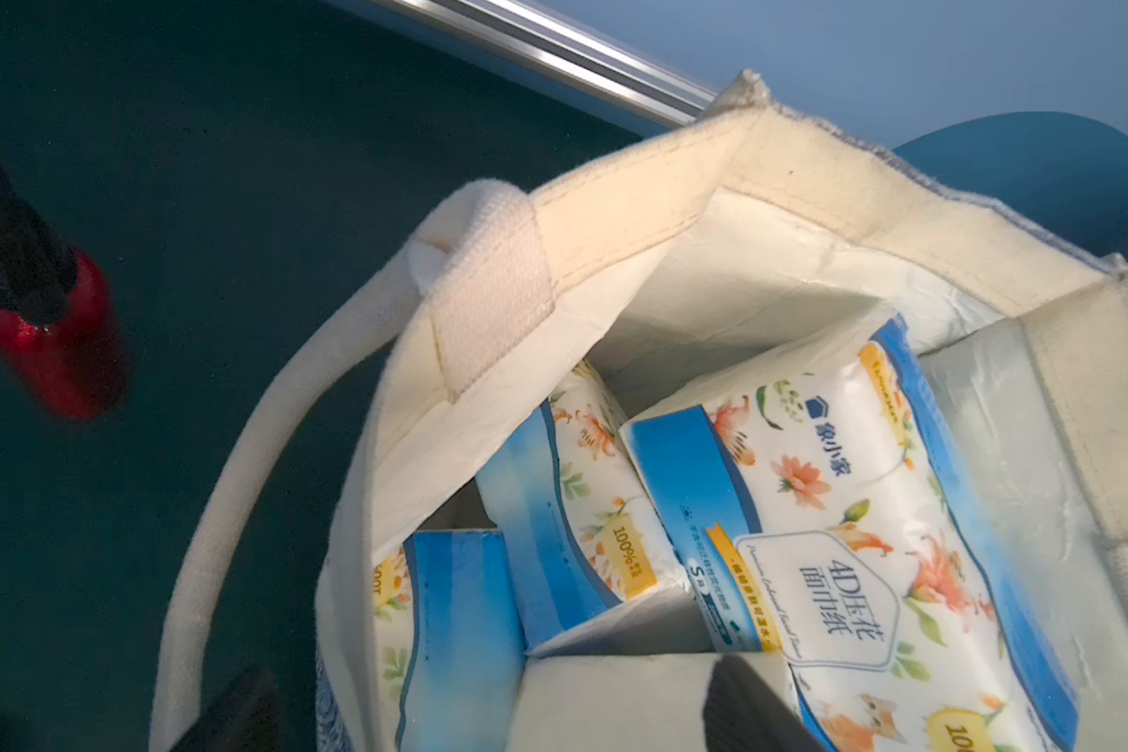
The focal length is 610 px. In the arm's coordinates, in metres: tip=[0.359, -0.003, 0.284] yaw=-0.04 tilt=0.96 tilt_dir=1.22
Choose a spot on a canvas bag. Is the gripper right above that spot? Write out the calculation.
Canvas bag: pixel (719, 254)
Going straight down, the gripper lands at: (288, 630)
Gap right in the picture ≈ 0.102 m
Gap up in the picture ≈ 0.112 m
Picture right, in the arm's axes = (cos(yaw), sin(yaw)) = (cos(-0.04), sin(-0.04)) = (0.999, -0.040)
Picture up, in the arm's axes = (-sin(yaw), cos(yaw)) = (0.040, 0.999)
Move = gap right × picture right + gap up × picture up = 0.102 × (0.999, -0.040) + 0.112 × (0.040, 0.999) = (0.106, 0.108) m
New position = tip + move = (0.359, -0.003) + (0.106, 0.108) = (0.465, 0.105) m
Distance to move = √(0.106² + 0.108²) = 0.151 m
Lined up (within 0.02 m)? 0.151 ≥ 0.02, so no
